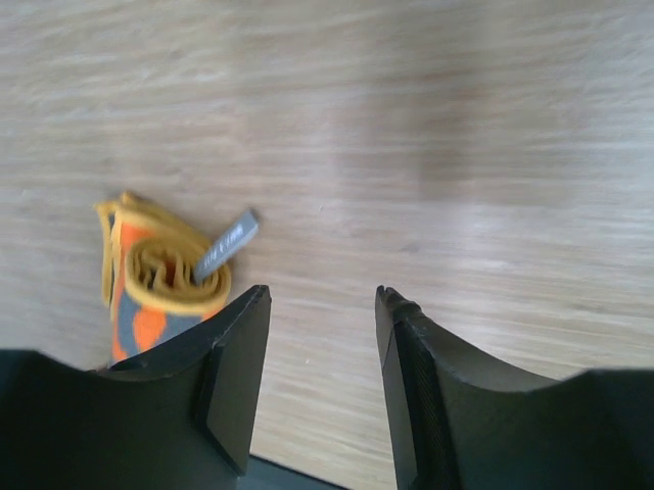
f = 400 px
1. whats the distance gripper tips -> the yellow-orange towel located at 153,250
5.7 in
